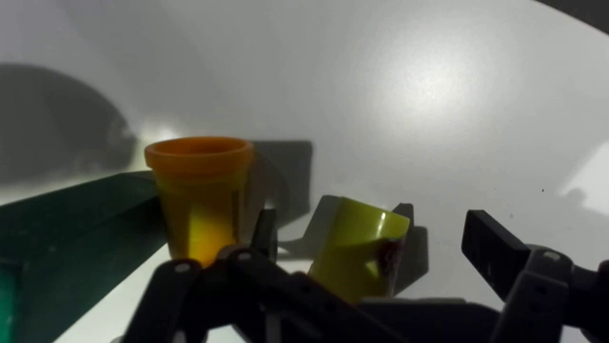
> How do pixel column 520, row 90 and pixel column 394, row 217 compare, which is closer to the camera?
pixel column 394, row 217
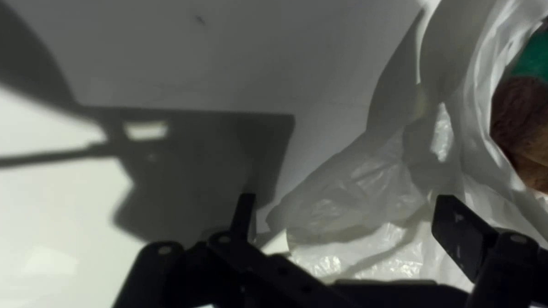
> How do pixel column 137, row 8 and pixel column 223, row 201 compare, which is closer to the camera?
pixel column 137, row 8
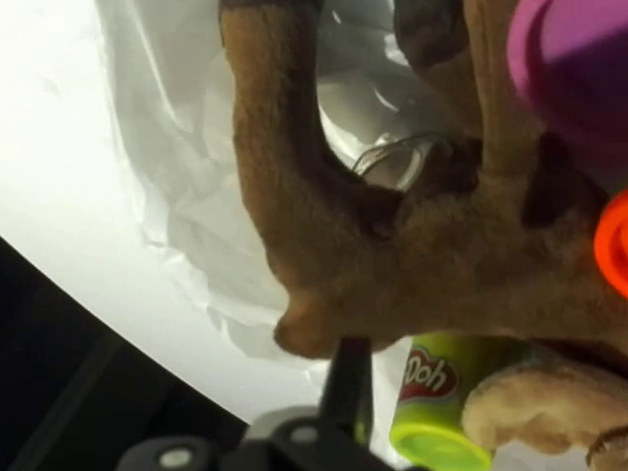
> How do pixel column 141, row 204 and pixel column 563, row 173 compare, which is closer to the camera?
pixel column 563, row 173
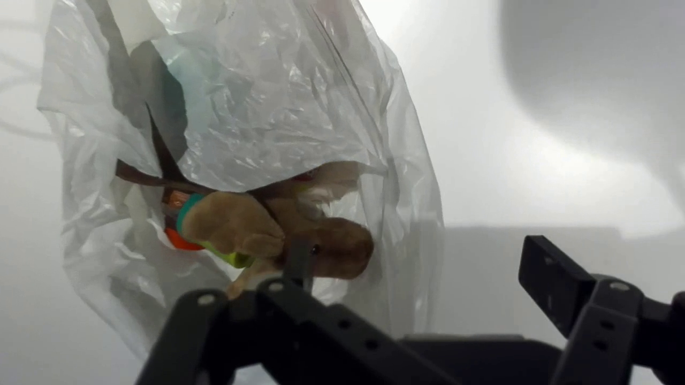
> How do the brown plush toy at column 342, row 246 and pixel column 216, row 294 compare, which is closer to the camera?
pixel column 216, row 294
